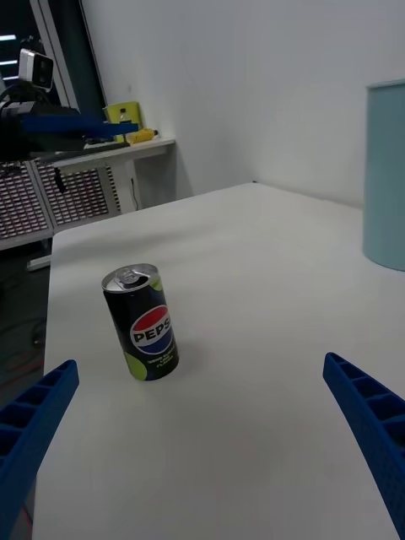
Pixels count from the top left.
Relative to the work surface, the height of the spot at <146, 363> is 25 mm.
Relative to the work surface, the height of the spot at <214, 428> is 0 mm.
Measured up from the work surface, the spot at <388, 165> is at 134 mm.
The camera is 226 mm above the work surface.
